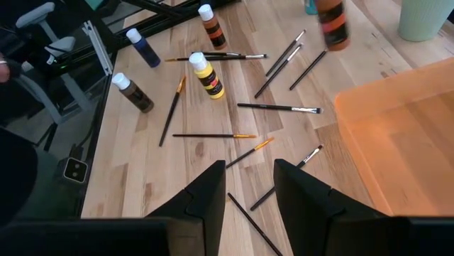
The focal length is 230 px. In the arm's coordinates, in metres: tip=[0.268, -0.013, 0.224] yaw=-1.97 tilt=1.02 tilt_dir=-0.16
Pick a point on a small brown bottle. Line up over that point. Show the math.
Small brown bottle: at (126, 85)
Going straight down, the gripper lands at: (306, 245)
Error right in the picture ~ -0.281 m
Error up in the picture ~ 0.278 m
Picture right, in the arm's axes = (cos(yaw), sin(yaw)) = (cos(-1.97), sin(-1.97)) = (-0.389, -0.921)
Picture up, in the arm's axes = (-sin(yaw), cos(yaw)) = (0.921, -0.389)
Move = error right * picture right + error up * picture up = -0.281 * (-0.389, -0.921) + 0.278 * (0.921, -0.389) = (0.365, 0.151) m
Goal = tip + move = (0.268, -0.013) + (0.365, 0.151) = (0.633, 0.138) m
Length of the move = sqrt(0.365**2 + 0.151**2) = 0.395 m
Lined up before the move (within 0.02 m)? 0.395 >= 0.02, so no
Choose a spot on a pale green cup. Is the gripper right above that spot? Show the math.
Pale green cup: at (424, 13)
Going straight down, the gripper lands at: (306, 245)
Error right in the picture ~ 0.230 m
Error up in the picture ~ 0.293 m
Picture right, in the arm's axes = (cos(yaw), sin(yaw)) = (cos(-1.97), sin(-1.97)) = (-0.389, -0.921)
Picture up, in the arm's axes = (-sin(yaw), cos(yaw)) = (0.921, -0.389)
Move = error right * picture right + error up * picture up = 0.230 * (-0.389, -0.921) + 0.293 * (0.921, -0.389) = (0.180, -0.326) m
Goal = tip + move = (0.268, -0.013) + (0.180, -0.326) = (0.448, -0.339) m
Length of the move = sqrt(0.180**2 + (-0.326)**2) = 0.372 m
Lined up (within 0.02 m)? 0.372 >= 0.02, so no
